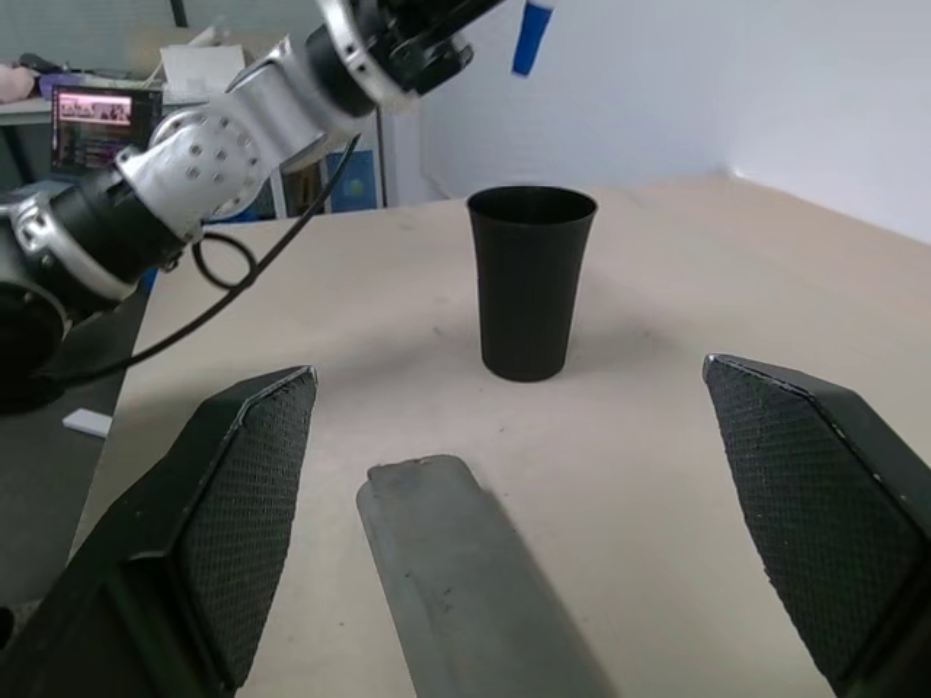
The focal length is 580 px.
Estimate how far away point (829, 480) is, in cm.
6.9
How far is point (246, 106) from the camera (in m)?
0.281
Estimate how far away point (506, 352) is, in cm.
36.3
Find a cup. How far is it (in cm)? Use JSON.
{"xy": [531, 284], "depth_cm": 33.9}
